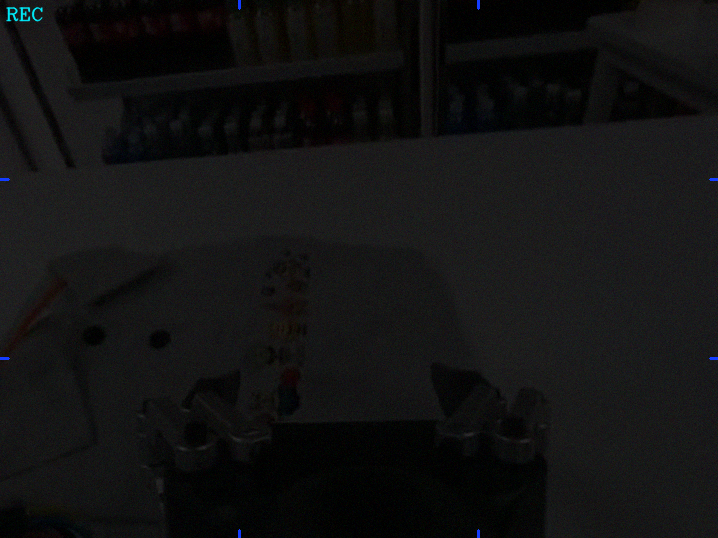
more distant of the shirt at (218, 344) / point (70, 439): the shirt at (218, 344)
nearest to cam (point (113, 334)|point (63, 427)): point (63, 427)
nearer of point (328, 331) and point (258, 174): point (328, 331)
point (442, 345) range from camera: 307 millimetres
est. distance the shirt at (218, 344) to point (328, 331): 75 millimetres
